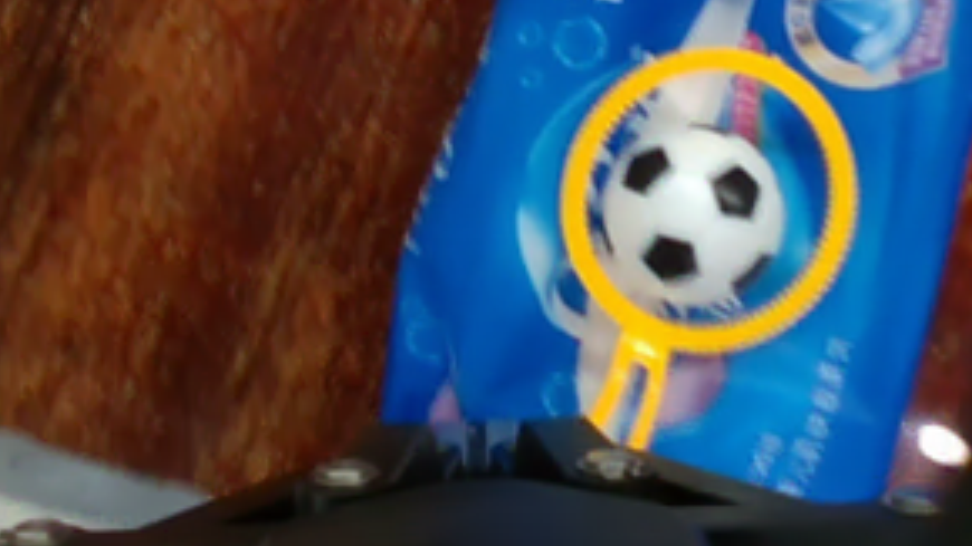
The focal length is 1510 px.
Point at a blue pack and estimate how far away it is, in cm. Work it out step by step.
Position in the image: (672, 259)
Edges: (466, 97), (955, 215)
Size in pixels = √((955 - 466)² + (215 - 97)²) = 503 px
Real size ≈ 10.0 cm
Distance = focal length × real size / size in pixels = 1510 × 10.0 / 503 = 30.0 cm
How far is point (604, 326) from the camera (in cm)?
29.6
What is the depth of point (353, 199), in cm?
34.1
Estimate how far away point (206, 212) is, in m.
0.341
